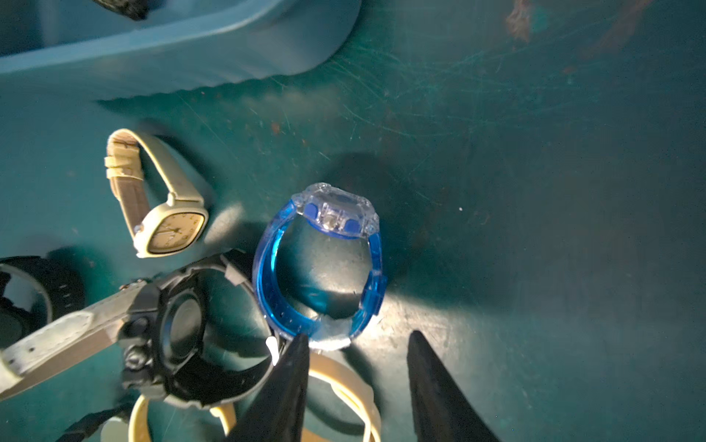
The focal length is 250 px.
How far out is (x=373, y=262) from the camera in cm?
12.0

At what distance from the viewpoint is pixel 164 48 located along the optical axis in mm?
93

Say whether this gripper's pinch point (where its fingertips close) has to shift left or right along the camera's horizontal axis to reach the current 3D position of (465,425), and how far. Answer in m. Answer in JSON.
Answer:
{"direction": "right", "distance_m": 0.026}

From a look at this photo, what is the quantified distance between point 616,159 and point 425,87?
0.313ft

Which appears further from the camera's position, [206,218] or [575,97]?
[206,218]

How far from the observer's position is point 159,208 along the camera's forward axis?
0.13 m

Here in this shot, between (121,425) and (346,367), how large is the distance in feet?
0.57

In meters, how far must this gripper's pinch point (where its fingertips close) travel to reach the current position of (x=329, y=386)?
0.08

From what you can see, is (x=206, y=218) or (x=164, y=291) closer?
(x=164, y=291)

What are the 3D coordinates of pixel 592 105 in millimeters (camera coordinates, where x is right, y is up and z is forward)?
(115, 47, 117)

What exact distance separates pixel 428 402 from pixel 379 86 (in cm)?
13.2

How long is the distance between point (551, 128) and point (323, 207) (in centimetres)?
11.7

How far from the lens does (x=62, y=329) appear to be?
12.5 centimetres

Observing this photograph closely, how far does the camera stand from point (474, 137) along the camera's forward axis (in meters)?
0.13

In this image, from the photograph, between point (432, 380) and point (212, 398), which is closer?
point (432, 380)

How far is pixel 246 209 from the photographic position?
0.16 metres

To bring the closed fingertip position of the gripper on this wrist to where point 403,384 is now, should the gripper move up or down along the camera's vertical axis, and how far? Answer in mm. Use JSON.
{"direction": "down", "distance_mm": 42}

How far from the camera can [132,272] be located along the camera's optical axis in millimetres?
177

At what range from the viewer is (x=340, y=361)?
0.490 ft

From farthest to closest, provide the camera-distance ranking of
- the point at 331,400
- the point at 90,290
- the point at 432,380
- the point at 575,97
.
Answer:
the point at 90,290 > the point at 331,400 > the point at 575,97 > the point at 432,380

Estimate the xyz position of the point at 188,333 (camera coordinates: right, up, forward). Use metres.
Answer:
(-0.093, -0.064, 0.141)

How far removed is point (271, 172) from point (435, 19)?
0.12 metres

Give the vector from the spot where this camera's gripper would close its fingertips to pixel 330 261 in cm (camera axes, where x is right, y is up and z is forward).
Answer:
(-1.3, 2.4, 5.2)

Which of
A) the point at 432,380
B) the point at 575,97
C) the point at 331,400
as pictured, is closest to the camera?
the point at 432,380

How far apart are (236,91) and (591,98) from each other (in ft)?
0.62

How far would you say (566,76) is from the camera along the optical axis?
119 mm

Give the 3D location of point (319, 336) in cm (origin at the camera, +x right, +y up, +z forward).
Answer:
(-1.6, -5.8, 12.5)
